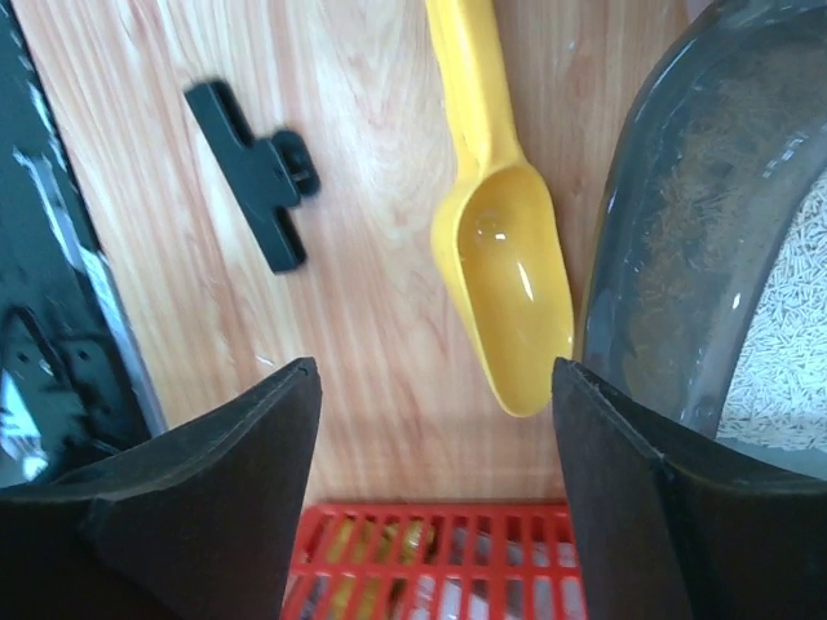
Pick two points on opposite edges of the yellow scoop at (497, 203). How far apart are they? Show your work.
True size ≈ 5.4 cm
Edges: (436, 216), (549, 193)
Size in the image = √((549 - 436)² + (216 - 193)²) = 115 px
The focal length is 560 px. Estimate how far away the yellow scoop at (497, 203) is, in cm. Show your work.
Depth = focal length · true size / size in the image = 560 · 5.4 / 115 = 26.3 cm
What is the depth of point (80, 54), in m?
0.266
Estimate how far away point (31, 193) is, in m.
0.297
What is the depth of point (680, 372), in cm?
18.4
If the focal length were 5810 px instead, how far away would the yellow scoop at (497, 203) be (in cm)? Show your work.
Depth = focal length · true size / size in the image = 5810 · 5.4 / 115 = 272.8 cm
